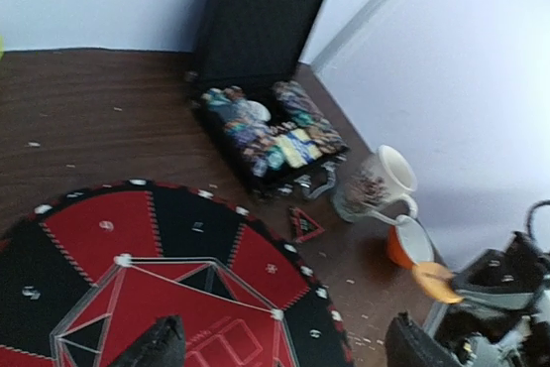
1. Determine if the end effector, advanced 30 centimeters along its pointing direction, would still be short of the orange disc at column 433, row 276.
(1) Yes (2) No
2
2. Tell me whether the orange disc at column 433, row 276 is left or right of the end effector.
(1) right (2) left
1
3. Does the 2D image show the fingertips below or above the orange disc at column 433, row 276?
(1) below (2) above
1
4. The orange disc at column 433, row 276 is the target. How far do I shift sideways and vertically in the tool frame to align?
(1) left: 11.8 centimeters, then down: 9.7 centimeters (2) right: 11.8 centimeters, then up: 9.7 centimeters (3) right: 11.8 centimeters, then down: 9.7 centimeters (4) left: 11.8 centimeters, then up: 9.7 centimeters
3
